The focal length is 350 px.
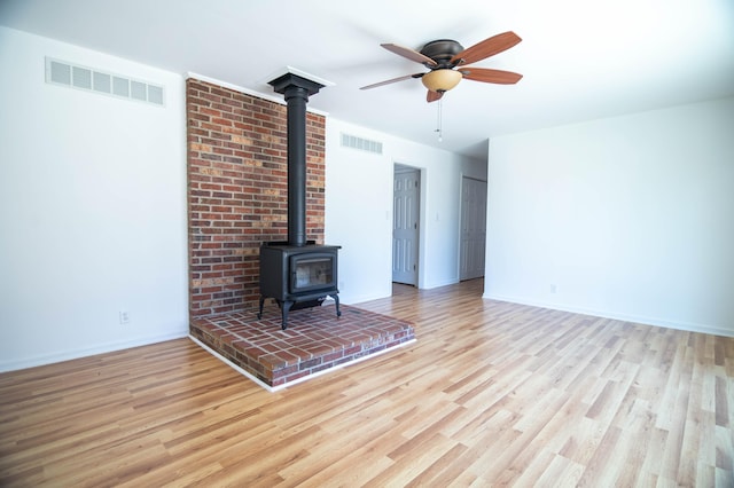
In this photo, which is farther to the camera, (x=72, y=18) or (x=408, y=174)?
(x=408, y=174)

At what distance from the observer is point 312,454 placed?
1730 millimetres

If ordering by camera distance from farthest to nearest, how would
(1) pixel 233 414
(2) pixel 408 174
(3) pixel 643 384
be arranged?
(2) pixel 408 174 > (3) pixel 643 384 > (1) pixel 233 414

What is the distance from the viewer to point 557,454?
5.78ft

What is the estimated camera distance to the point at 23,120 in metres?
2.57

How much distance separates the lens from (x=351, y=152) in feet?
15.7

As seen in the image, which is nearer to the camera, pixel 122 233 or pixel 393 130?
pixel 122 233

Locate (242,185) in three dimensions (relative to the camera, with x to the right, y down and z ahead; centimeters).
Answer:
(-129, -61, 365)

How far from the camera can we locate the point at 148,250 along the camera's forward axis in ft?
10.4

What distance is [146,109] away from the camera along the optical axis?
10.2 ft

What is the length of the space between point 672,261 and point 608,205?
3.00 feet

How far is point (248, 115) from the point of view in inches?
144

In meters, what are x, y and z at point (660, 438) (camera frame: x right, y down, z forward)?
(1.59, 1.05, 1.91)

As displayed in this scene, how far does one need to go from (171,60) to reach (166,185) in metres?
1.06

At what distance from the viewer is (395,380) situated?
8.37ft

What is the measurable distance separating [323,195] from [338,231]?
0.55 metres

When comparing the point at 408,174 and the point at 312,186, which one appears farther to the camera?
the point at 408,174

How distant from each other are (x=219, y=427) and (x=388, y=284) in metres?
3.68

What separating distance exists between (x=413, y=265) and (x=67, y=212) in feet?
15.8

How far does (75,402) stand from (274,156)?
2724 mm

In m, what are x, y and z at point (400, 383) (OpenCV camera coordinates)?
(0.24, 1.00, 2.52)

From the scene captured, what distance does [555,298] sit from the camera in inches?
192

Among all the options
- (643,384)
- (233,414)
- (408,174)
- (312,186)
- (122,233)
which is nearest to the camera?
(233,414)
